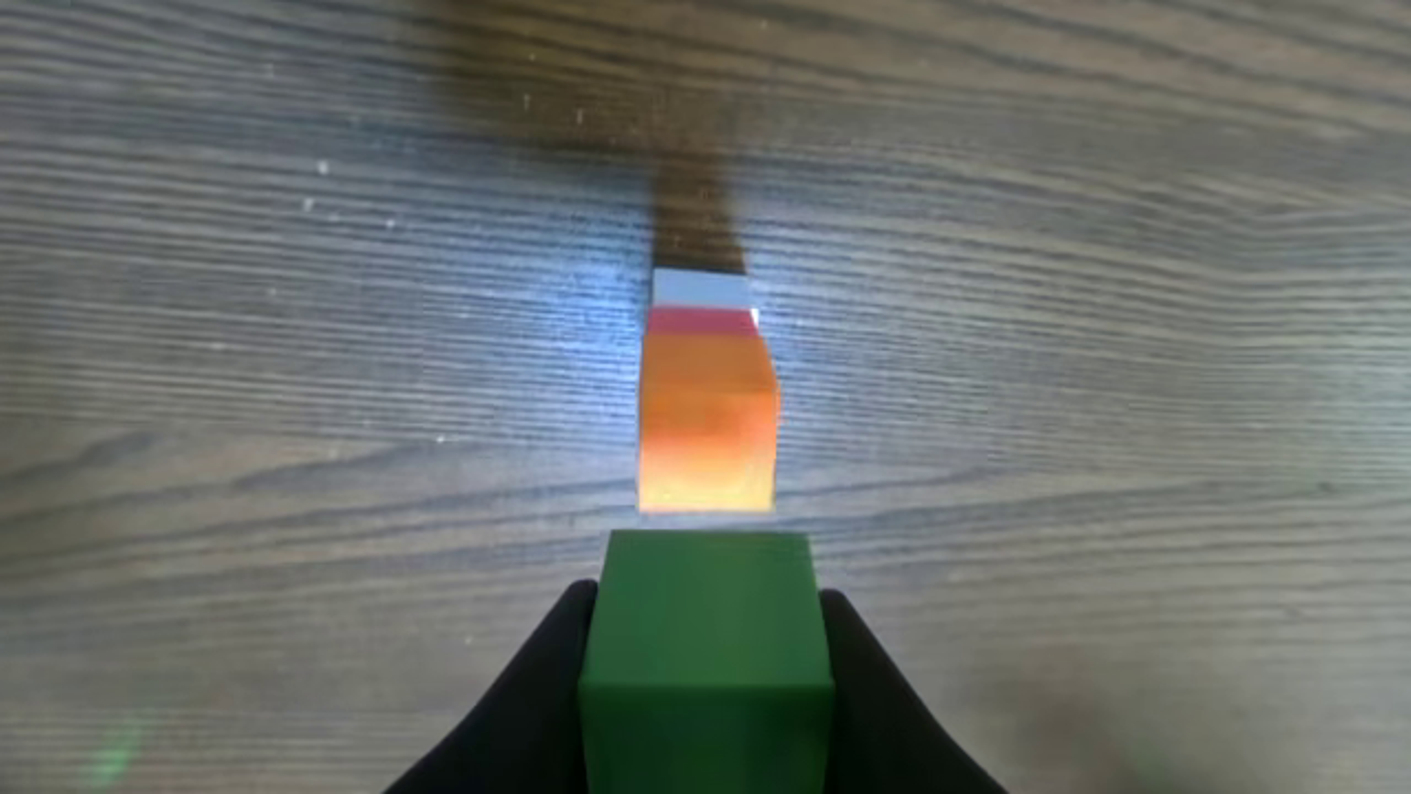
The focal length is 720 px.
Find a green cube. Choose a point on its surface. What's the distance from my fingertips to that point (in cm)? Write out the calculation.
Where the fingertips would meet: pixel (709, 619), depth ≈ 9.8 cm
Green cube: pixel (708, 676), depth ≈ 7.7 cm
Ahead = object depth − fingertip depth = 7.7 − 9.8 = -2.1 cm
Right of the fingertips ≈ 0.0 cm
Down from the fingertips ≈ 0.0 cm
Straight-line distance = √(ahead² + right² + down²) = √((-2.1)² + 0.0² + 0.0²) = 2.1 cm
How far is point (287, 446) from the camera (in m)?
0.214
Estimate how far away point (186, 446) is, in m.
0.211
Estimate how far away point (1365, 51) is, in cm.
18.3
